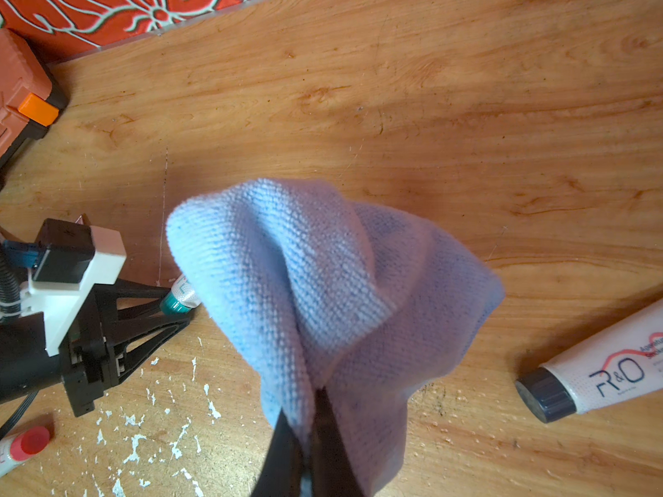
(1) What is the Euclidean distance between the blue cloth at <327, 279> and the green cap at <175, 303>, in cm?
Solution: approx. 25.3 cm
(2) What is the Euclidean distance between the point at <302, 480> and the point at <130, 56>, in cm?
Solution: approx. 57.8 cm
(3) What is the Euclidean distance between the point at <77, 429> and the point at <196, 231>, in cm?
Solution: approx. 39.0 cm
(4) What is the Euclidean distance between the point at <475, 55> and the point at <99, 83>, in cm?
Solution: approx. 54.3 cm
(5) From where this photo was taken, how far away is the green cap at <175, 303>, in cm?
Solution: approx. 27.1 cm
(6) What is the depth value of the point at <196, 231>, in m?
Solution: approx. 0.081 m
